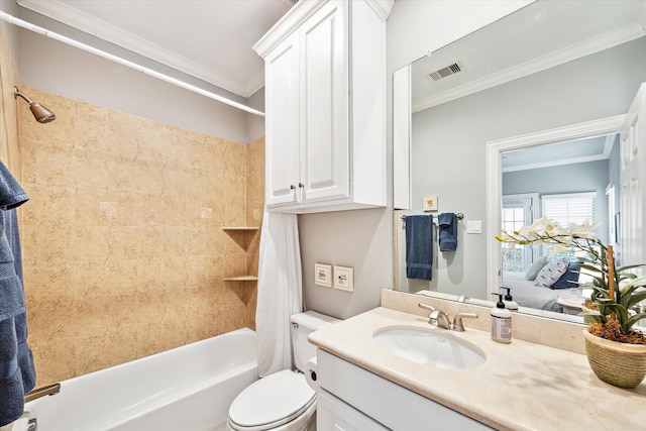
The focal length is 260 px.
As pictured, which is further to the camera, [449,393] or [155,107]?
[155,107]

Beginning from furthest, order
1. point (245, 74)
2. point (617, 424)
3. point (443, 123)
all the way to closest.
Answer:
point (245, 74) > point (443, 123) > point (617, 424)

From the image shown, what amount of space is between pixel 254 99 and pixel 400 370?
2487 millimetres

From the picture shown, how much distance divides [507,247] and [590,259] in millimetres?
254

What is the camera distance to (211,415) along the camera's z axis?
1.53 meters

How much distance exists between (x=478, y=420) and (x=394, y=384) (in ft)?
0.70

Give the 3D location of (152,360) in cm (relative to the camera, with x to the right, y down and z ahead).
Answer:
(-119, 102, 180)

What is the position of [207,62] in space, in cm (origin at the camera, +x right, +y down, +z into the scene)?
(-95, -126, 211)

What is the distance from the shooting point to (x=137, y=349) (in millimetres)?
1836

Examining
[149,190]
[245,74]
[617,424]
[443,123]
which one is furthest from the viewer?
[245,74]

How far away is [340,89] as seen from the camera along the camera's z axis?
1.17m

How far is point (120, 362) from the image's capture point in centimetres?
176

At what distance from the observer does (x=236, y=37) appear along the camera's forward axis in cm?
184

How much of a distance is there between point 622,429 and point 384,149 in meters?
1.16

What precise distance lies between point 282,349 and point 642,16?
2.11 meters

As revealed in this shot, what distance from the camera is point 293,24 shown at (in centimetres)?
135

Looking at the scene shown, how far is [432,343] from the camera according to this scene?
1.02 meters

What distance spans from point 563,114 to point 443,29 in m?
0.65

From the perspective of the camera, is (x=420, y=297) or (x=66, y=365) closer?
(x=420, y=297)

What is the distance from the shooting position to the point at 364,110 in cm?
122

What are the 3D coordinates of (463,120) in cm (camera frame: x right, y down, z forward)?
(62, -42, 114)

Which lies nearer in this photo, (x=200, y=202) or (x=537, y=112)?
(x=537, y=112)

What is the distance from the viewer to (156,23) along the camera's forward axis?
67.2 inches
